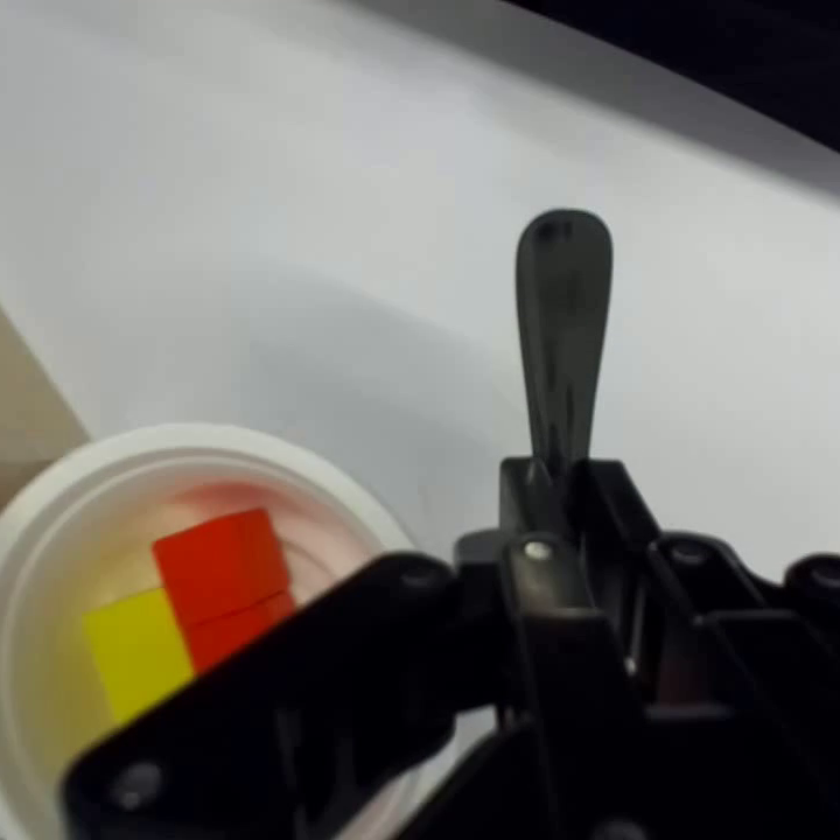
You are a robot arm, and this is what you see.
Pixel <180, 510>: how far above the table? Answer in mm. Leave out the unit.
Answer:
21
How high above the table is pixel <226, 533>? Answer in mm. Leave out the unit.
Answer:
29
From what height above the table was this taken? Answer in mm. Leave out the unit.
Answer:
297
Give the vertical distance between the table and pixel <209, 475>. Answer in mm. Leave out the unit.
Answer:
26
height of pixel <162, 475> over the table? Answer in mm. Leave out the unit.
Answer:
35
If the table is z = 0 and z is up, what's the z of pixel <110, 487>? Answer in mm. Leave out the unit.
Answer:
45
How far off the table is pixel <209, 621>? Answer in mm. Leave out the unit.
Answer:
35
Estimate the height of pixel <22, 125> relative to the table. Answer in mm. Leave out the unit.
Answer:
0
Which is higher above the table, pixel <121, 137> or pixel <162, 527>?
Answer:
pixel <162, 527>
